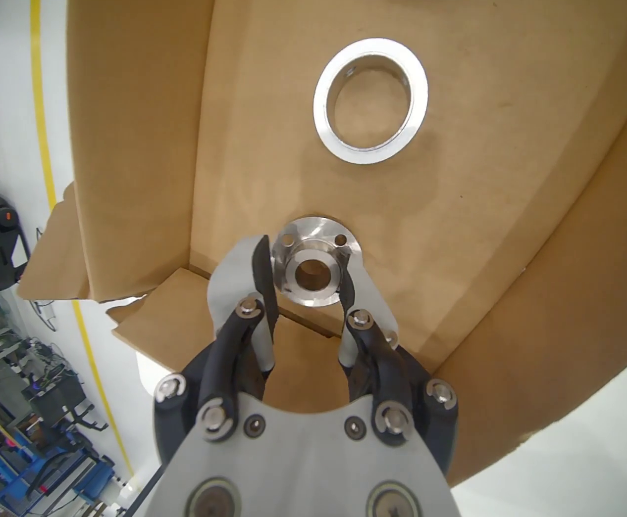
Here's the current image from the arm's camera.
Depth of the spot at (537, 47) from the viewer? I'd estimate 0.085 metres.
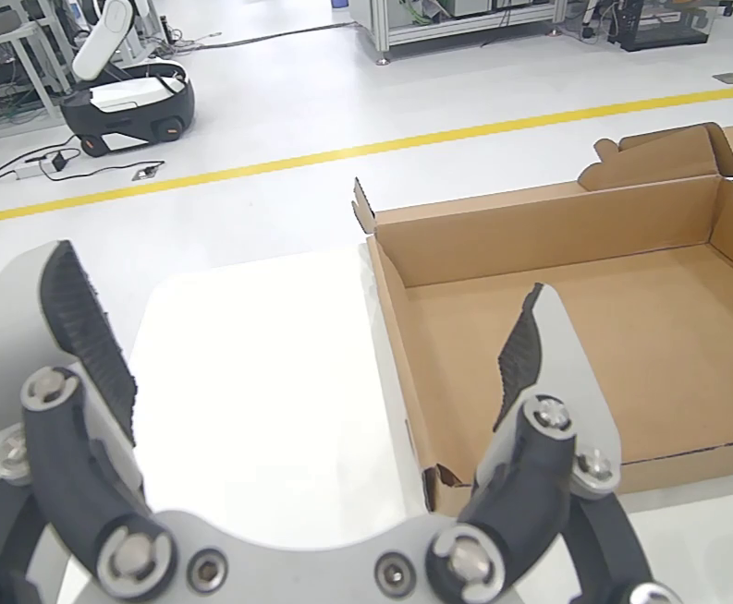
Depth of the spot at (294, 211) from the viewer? I'd estimate 1.747 metres.
